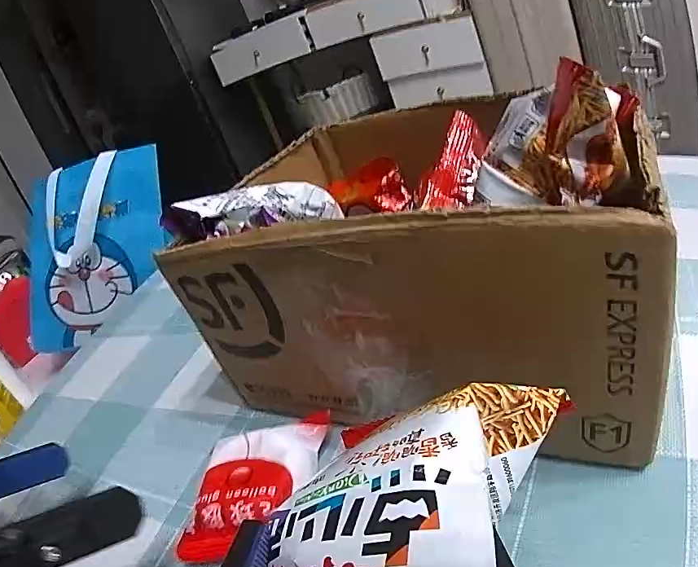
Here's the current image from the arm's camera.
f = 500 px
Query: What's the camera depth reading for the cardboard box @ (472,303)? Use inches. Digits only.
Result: 5.8
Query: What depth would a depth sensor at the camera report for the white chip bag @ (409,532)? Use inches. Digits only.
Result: 3.4
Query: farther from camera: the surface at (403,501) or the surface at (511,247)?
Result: surface at (511,247)
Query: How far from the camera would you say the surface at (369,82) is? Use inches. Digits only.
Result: 70.1
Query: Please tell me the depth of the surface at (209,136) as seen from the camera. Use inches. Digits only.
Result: 78.6
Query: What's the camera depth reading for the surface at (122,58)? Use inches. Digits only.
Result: 75.2
